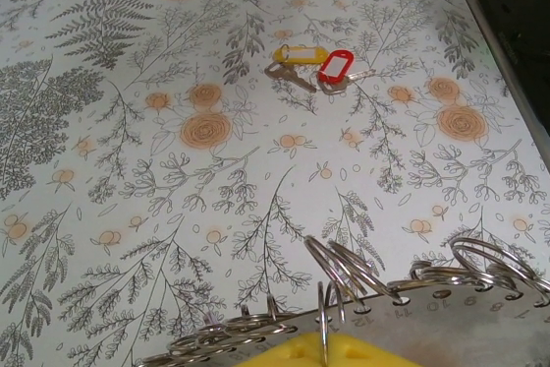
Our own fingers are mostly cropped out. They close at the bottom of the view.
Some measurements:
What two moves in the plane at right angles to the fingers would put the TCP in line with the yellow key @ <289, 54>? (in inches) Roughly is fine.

1 inch left and 2 inches up in the gripper's frame.

